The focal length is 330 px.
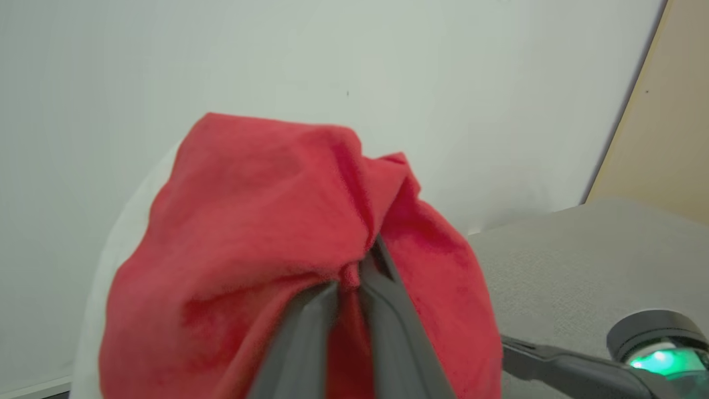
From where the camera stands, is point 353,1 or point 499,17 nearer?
point 353,1

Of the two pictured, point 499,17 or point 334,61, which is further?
point 499,17

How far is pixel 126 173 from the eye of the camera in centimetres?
48.5

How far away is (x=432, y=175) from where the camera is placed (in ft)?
2.972

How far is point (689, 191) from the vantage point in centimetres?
114.0

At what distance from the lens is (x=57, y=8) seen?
37.7 centimetres

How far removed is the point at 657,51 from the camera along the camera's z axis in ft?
3.828

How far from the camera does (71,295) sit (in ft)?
1.626

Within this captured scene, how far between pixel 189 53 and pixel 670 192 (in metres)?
1.578

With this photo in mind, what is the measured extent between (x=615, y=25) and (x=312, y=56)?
1.183 m

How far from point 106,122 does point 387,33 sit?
526 millimetres

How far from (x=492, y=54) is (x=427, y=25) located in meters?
0.243

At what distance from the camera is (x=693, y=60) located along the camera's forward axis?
1092 mm

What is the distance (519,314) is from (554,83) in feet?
2.874

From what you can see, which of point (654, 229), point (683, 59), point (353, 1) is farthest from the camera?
point (683, 59)

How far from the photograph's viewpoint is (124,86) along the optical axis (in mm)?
447

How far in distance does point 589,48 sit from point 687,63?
357 millimetres

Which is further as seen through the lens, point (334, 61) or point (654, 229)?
point (654, 229)

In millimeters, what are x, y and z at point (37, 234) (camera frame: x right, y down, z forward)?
(-467, 51, 441)

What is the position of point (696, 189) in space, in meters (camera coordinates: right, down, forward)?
(1.187, -0.037, 1.122)

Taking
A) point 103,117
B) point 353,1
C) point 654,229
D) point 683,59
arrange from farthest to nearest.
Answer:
point 683,59 > point 654,229 > point 353,1 > point 103,117

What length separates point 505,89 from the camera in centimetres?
93.6

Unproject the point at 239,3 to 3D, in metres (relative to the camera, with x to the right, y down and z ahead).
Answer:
(-0.178, -0.303, 0.496)
